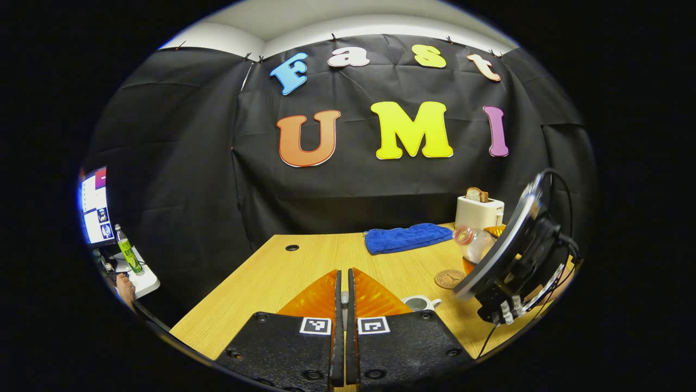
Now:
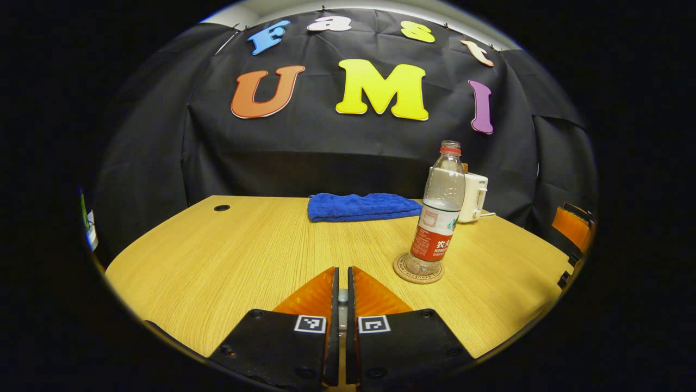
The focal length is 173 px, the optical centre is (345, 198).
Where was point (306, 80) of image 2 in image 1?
[345, 126]
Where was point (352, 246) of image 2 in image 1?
[407, 272]
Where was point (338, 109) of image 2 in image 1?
[378, 155]
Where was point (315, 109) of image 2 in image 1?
[359, 157]
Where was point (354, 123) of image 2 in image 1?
[393, 167]
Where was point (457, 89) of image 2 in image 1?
[473, 117]
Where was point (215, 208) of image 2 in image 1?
[286, 248]
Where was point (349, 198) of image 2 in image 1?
[396, 232]
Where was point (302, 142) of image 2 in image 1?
[352, 187]
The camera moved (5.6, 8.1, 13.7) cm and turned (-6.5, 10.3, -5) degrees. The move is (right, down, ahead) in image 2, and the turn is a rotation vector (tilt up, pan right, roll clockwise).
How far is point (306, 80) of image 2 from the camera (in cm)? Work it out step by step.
In image 1: (345, 126)
Lens distortion: too large to triangulate
Depth ≈ 48.7 cm
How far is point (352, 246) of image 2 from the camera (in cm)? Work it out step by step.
In image 1: (407, 272)
Lens distortion: too large to triangulate
Depth ≈ 30.7 cm
